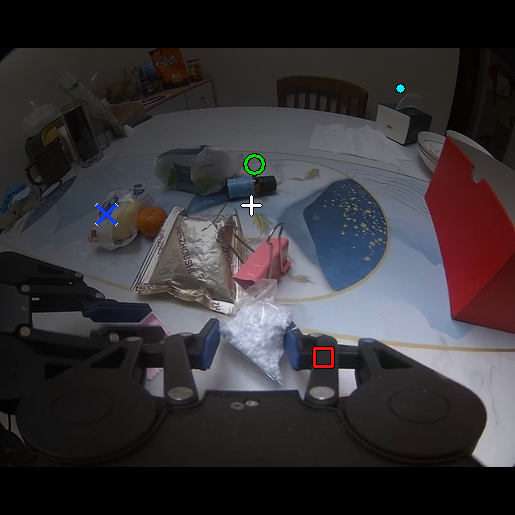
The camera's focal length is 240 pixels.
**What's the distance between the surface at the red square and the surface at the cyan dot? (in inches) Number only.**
53.1

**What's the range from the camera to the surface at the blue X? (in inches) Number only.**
9.5

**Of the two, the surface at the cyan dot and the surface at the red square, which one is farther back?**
surface at the cyan dot

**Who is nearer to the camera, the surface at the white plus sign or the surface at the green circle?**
surface at the white plus sign

